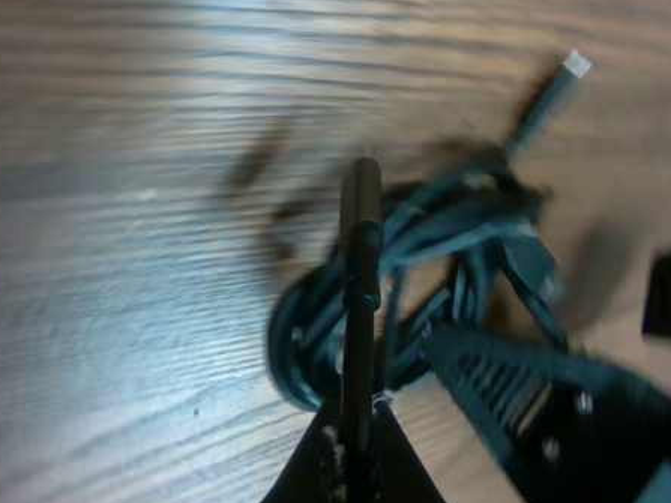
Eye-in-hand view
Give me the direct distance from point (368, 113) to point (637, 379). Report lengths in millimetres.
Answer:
135 mm.
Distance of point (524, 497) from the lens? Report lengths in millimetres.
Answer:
174 mm.
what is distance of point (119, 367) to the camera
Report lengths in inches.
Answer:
6.9 in.
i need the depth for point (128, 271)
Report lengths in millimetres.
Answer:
162 mm.
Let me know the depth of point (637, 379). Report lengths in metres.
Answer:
0.169 m.
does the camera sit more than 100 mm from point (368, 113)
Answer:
Yep.
